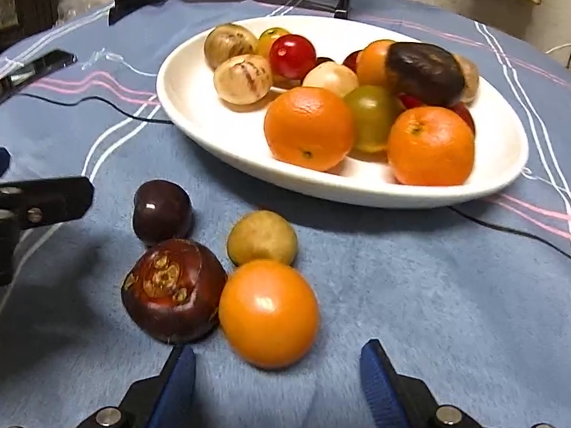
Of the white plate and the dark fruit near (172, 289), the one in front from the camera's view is the dark fruit.
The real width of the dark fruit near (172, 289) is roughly 3.9cm.
